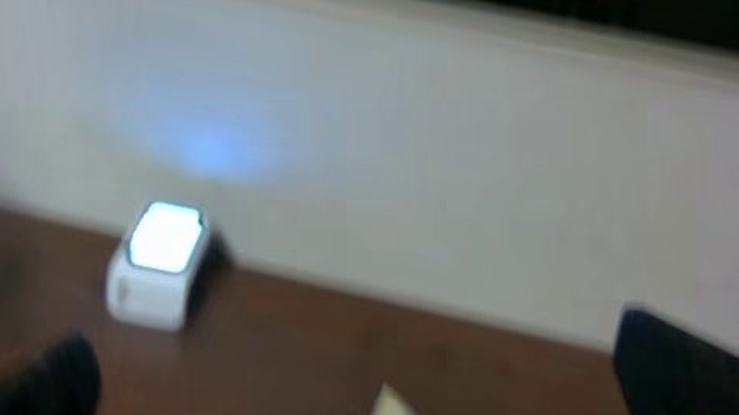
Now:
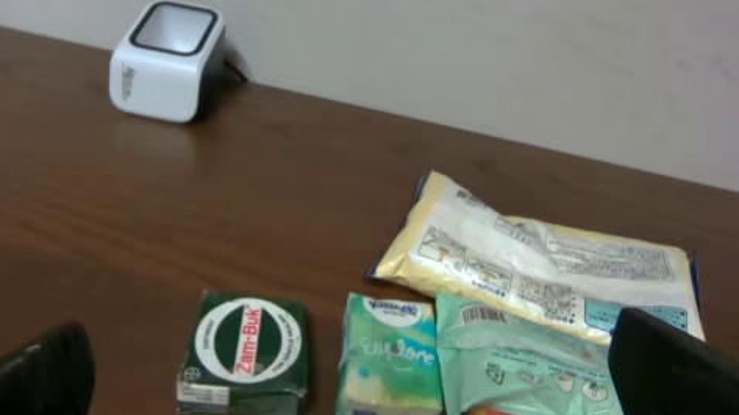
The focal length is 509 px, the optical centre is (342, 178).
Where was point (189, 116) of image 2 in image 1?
[178, 327]
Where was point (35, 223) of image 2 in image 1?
out of view
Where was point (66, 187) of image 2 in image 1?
out of view
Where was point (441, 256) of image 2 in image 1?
out of view
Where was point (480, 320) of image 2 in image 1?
out of view
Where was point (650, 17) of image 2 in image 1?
[583, 225]
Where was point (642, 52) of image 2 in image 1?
[579, 251]
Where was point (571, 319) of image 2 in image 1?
out of view
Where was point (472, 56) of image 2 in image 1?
[430, 250]
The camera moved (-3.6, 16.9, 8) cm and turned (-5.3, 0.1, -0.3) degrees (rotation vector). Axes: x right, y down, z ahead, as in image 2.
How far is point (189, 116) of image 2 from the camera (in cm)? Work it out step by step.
In image 1: (178, 327)
Lens distortion: small
Corrected for the turn = (178, 327) rotated by (5.3, -0.1, 0.3) degrees = (180, 276)
Disparity in y = 276 - 116 = 160 px
Pixels from centre = 276 - 178 = 98 px
Depth = (focal length * move down - pixels from centre * move ahead) / disparity = (509 * 16.9 - 98 * 8) / 160 = (8602.1 - 784) / 160 = 7818.1 / 160 = 48.9 cm
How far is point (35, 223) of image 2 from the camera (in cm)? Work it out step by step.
In image 1: out of view, so can't triangulate
Estimated depth ~ 34.8 cm
